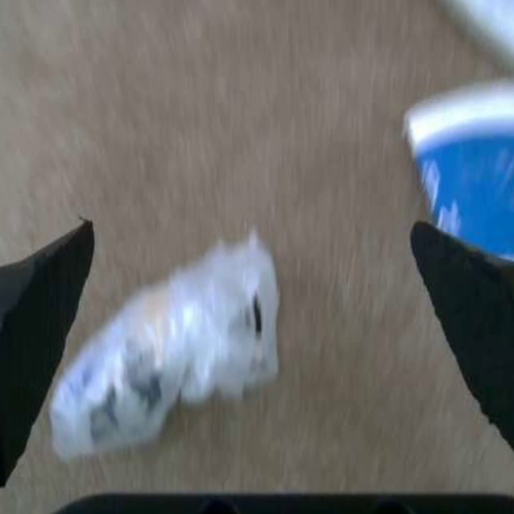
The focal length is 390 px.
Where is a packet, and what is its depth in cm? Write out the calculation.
Pixel: (174, 360)
Edge pixels: (49, 417), (278, 294)
Apparent size = √((278 − 49)² + (417 − 294)²) = 260 px
Real size ≈ 15.8 cm
Depth = focal length × real size / apparent size = 390 × 15.8 / 260 = 23.7 cm
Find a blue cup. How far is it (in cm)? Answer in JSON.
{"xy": [505, 191], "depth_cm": 27.2}
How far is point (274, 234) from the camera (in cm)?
30.6
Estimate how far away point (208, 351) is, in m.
0.231
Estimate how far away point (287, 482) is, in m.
0.259
